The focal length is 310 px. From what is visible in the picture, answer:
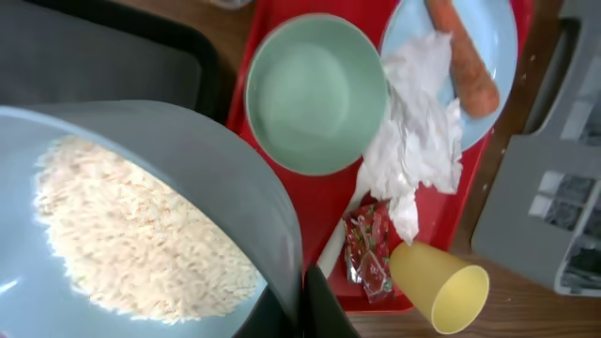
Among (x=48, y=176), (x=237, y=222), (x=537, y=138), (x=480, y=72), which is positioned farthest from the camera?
(x=537, y=138)

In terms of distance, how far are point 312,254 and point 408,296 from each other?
4.46 inches

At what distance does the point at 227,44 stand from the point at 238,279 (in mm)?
194

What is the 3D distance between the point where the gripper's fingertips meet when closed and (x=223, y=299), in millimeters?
42

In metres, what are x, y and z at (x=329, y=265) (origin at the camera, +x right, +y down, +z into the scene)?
(0.029, 0.101, 0.324)

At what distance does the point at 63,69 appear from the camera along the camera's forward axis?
0.676ft

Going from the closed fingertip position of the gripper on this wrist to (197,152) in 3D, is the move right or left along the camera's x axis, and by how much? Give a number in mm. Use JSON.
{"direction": "left", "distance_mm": 25}

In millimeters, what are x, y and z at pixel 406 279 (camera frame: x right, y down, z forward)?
(113, 118, 328)

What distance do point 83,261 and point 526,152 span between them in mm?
455

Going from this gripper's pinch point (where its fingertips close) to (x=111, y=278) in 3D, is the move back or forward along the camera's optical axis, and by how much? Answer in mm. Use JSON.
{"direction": "forward", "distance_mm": 21}

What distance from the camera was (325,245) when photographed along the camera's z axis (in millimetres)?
322

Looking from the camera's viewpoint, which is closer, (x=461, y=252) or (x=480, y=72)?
(x=480, y=72)

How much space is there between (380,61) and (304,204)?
0.481ft

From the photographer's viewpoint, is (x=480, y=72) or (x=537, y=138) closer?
(x=480, y=72)

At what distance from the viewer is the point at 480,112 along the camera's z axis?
0.323m

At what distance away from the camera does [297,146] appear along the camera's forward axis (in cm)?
27.3

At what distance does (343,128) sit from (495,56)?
0.211m

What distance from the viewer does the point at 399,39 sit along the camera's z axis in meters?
0.294

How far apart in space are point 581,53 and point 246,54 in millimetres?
386

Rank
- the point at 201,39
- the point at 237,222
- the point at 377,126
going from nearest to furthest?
1. the point at 237,222
2. the point at 201,39
3. the point at 377,126

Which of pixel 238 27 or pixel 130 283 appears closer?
pixel 130 283

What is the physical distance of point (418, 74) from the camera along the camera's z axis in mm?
249

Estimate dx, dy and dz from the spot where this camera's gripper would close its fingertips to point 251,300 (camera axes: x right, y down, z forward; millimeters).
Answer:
(-19, 17, 24)

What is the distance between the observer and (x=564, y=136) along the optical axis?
350 mm

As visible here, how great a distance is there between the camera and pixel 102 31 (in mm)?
209

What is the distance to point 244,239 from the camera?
70 mm

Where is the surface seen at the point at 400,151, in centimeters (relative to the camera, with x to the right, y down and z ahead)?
(9.6, -1.8, 29.6)
